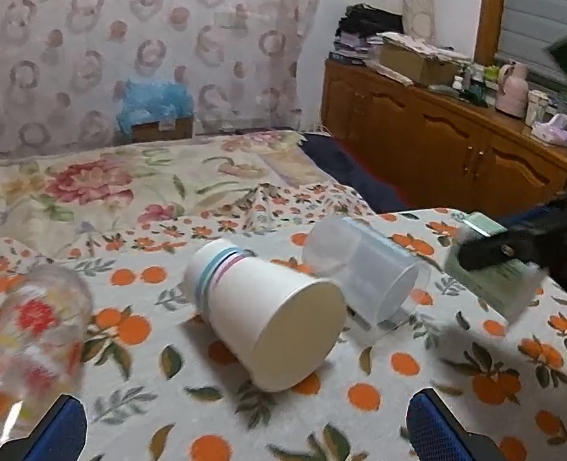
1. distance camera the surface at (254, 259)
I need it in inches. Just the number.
9.1
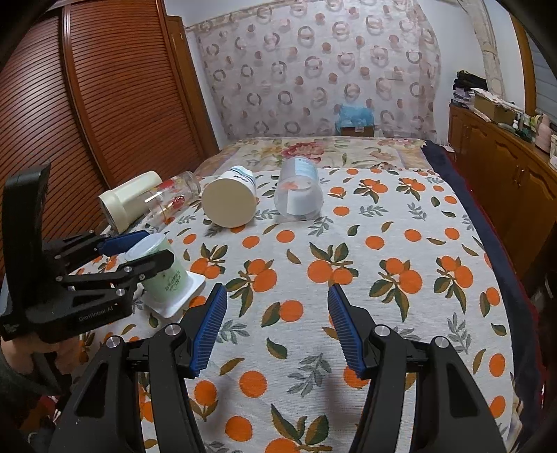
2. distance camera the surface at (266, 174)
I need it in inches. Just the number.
15.4
